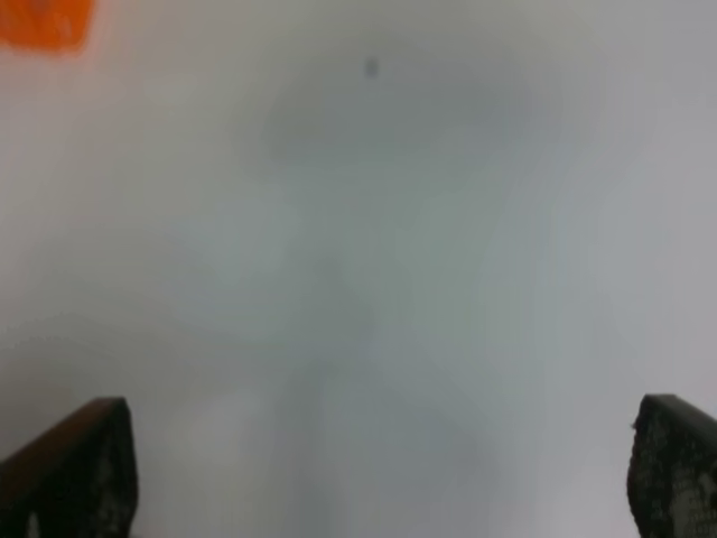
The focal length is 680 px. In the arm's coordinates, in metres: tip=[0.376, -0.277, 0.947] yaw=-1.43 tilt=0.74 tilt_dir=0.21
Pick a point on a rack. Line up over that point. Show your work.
Rack: at (46, 21)
Where the gripper would land: (379, 486)
Gap right in the image ≈ -0.177 m
Gap up in the image ≈ 0.240 m
Image right, in the arm's axes = (cos(yaw), sin(yaw)) = (cos(-1.43), sin(-1.43)) = (0.140, -0.990)
Image up, in the arm's axes = (-sin(yaw), cos(yaw)) = (0.990, 0.140)
Move = gap right * image right + gap up * image up = -0.177 * (0.140, -0.990) + 0.240 * (0.990, 0.140) = (0.213, 0.209) m
New position = tip + move = (0.376, -0.277) + (0.213, 0.209) = (0.589, -0.068) m
Distance to move = sqrt(0.213^2 + 0.209^2) = 0.298 m
Lined up before the move (within 0.02 m)? 0.298 >= 0.02, so no
